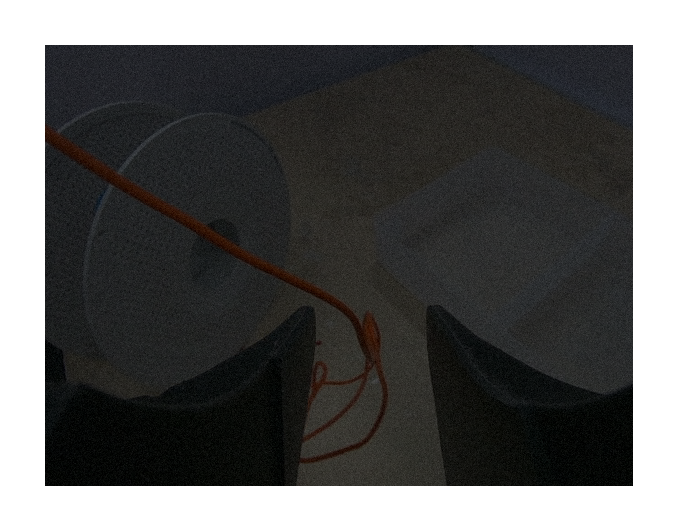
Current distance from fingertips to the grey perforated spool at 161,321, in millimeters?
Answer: 173 mm
